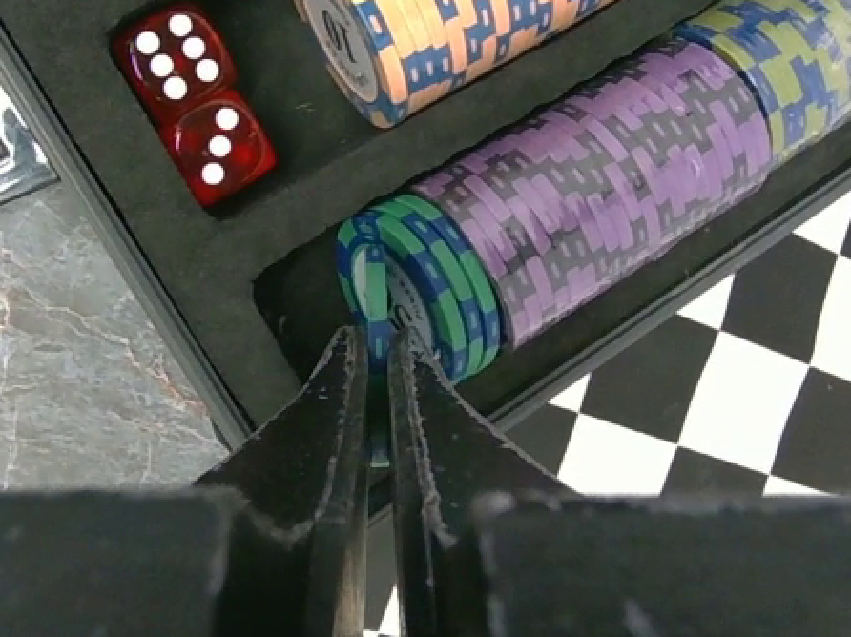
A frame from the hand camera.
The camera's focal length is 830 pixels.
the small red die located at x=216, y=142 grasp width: 0.7 inches.
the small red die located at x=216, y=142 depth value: 6.1 inches.
